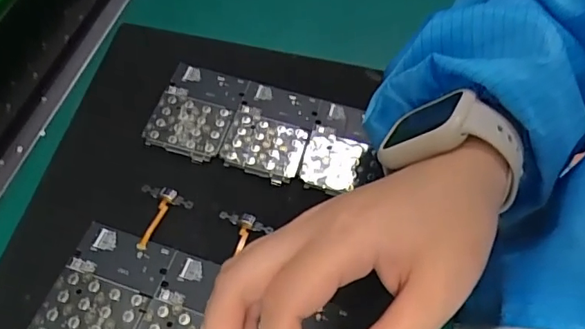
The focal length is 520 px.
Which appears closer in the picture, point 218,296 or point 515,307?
point 218,296

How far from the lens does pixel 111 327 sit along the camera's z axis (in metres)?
0.278

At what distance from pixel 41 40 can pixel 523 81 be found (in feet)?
1.186

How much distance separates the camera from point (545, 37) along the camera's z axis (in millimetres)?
252

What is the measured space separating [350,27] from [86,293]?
444mm

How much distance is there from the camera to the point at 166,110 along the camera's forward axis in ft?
1.208

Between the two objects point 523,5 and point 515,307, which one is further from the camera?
point 523,5

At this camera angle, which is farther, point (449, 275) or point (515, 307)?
point (515, 307)

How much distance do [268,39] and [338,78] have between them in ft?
0.748

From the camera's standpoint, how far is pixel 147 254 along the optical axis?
12.02 inches

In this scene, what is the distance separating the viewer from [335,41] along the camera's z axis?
25.06 inches

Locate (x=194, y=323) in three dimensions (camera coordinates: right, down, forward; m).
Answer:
(-0.055, 0.090, 0.285)

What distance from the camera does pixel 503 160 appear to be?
23.4 cm

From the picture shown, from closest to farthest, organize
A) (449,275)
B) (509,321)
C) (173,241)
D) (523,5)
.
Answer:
(449,275) < (509,321) < (523,5) < (173,241)

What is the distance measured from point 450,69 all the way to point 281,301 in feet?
0.469

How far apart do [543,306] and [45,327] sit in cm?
24.9

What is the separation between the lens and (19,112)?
1.217 ft

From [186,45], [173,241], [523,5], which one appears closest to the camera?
[523,5]

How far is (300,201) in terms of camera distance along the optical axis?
341mm

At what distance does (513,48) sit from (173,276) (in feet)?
0.713

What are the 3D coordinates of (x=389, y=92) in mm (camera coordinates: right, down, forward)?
(53, -39, 291)

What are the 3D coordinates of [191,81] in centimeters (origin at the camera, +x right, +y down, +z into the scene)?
(-7.6, -6.1, 38.7)

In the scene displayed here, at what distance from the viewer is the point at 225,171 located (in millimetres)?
350
